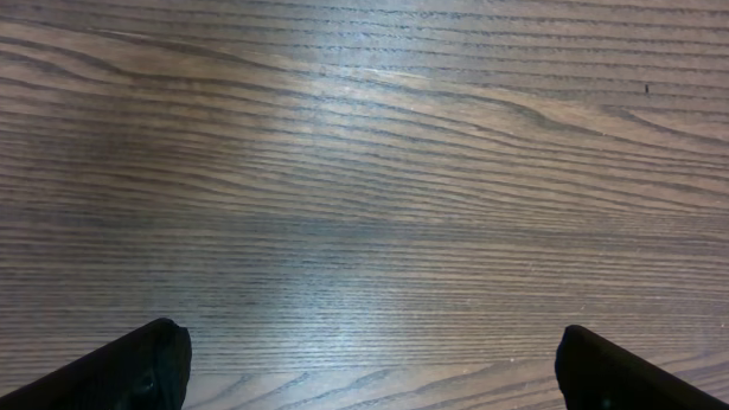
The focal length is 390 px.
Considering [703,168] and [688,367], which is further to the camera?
[688,367]

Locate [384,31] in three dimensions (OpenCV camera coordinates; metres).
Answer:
(0.009, -0.078, 0.172)

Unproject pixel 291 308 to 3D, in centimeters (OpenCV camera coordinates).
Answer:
(-3.8, 5.4, 20.2)

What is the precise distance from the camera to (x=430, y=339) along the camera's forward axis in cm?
22.7

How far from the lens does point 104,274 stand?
0.581ft

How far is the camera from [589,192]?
22.1cm

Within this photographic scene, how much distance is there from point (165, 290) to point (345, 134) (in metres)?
0.11

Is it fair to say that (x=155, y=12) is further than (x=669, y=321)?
No

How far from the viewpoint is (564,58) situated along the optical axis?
0.636 feet

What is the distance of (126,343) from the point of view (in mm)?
78

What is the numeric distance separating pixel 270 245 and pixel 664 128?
232mm

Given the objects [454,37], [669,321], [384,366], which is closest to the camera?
[454,37]

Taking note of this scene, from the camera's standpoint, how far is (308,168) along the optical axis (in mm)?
183

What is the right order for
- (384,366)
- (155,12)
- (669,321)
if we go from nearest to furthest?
(155,12)
(384,366)
(669,321)

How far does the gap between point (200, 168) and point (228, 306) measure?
7.1 cm

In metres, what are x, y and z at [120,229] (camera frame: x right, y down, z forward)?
(-0.109, 0.011, 0.173)

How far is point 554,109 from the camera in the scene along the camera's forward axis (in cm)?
20.1

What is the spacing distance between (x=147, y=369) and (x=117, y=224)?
113 mm

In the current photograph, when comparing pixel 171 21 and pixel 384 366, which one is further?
pixel 384 366

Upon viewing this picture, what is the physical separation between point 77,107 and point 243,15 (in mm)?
76

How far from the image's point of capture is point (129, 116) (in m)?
0.16

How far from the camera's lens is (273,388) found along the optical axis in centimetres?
21.4

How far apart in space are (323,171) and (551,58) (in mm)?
129
